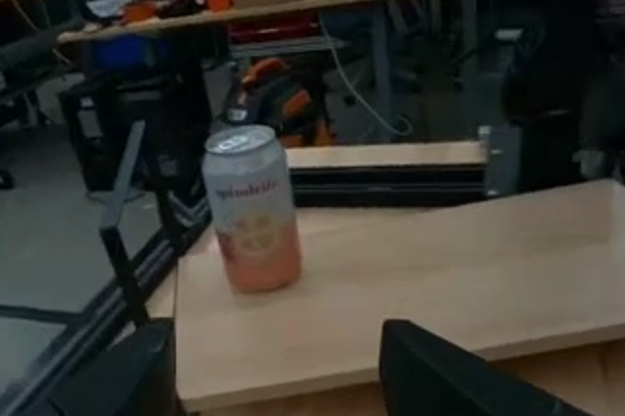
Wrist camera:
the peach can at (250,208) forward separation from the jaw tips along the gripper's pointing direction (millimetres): 357
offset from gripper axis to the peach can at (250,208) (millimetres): right: 7, then down: 82
